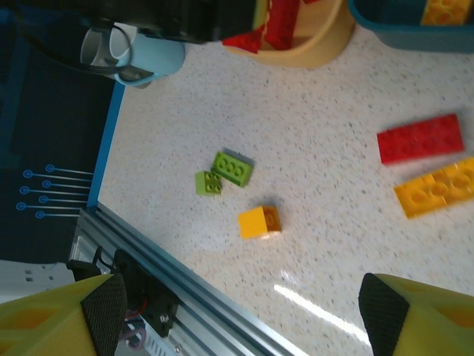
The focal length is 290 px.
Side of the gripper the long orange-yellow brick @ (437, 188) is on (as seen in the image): right
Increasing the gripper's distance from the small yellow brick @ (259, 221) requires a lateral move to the left.
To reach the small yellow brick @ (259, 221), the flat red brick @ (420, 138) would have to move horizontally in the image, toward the left.
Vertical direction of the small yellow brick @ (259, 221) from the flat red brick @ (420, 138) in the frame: down
